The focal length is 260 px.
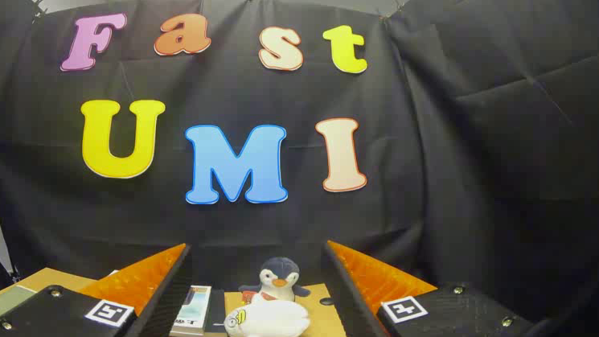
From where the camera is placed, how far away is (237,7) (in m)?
0.907

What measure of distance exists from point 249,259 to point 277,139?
0.493 meters

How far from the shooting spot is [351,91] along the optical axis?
992 mm

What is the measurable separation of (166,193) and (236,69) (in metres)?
0.574

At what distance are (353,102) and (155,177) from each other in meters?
0.795

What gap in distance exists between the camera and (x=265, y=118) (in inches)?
35.70

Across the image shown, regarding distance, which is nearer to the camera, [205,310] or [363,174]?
[205,310]

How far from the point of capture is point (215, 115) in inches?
34.04

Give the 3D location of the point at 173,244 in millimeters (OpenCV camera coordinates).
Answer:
(-422, 312, 806)

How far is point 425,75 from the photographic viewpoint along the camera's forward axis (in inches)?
36.15

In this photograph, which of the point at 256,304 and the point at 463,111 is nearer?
the point at 256,304

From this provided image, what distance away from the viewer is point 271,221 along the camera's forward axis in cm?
89.2

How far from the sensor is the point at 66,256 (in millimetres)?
640

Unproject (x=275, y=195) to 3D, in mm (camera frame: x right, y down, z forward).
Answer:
(-80, 105, 895)

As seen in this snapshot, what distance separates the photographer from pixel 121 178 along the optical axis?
2.491 ft

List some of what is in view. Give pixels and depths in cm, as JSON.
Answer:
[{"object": "book", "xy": [196, 312], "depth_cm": 52.8}, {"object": "white plush toy", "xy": [268, 322], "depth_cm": 48.0}, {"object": "small penguin toy", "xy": [278, 279], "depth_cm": 59.7}]

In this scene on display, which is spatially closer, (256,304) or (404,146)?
(256,304)

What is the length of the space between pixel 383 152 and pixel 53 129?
1274 mm
